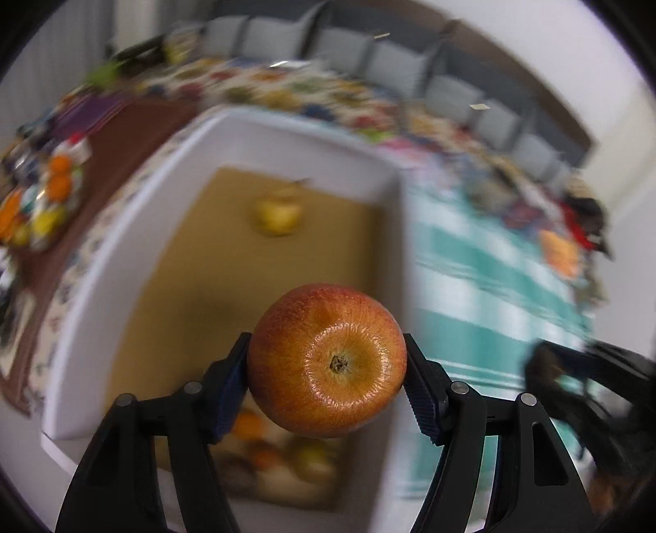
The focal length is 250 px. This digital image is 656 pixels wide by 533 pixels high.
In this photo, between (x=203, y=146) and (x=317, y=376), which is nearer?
(x=317, y=376)

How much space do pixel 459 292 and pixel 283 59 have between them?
1.237 meters

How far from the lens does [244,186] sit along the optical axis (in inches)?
14.42

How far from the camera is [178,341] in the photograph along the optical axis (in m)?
0.240

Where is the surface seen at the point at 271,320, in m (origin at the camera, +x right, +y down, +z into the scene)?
(-0.019, 0.017, 0.086)

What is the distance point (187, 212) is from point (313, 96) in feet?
2.392

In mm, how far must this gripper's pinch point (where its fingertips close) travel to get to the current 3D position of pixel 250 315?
170

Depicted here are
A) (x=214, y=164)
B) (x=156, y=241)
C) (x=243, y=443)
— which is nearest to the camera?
(x=243, y=443)

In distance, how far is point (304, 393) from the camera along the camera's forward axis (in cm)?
7.4

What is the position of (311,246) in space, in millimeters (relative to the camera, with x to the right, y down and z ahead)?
(-18, -34, 344)

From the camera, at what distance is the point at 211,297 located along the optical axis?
0.275 metres

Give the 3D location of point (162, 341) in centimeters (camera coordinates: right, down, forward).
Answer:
(-18.2, 7.9, 23.3)

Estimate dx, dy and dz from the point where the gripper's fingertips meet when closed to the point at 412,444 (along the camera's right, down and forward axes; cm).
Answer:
(7.2, 10.6, 3.1)

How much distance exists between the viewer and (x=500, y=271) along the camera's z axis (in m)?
0.439

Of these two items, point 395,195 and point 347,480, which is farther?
point 395,195

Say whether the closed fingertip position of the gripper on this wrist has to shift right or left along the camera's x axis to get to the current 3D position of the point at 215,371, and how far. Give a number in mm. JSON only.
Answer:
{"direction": "left", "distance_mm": 36}

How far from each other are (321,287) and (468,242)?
0.464 meters

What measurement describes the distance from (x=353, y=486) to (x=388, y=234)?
0.338m

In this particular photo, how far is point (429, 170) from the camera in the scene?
46.4 centimetres

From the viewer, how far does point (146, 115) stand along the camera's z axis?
0.528 m

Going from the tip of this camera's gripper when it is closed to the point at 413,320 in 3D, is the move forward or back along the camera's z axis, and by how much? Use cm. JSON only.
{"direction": "forward", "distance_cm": 9.2}

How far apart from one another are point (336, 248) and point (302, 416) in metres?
0.290

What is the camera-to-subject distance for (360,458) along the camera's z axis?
0.703 ft

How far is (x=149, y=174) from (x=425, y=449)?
1.940 ft

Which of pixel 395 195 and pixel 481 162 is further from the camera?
pixel 481 162

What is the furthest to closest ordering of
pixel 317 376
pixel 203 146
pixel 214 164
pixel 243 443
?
pixel 214 164 > pixel 203 146 > pixel 243 443 > pixel 317 376

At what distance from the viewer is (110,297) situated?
0.184 m
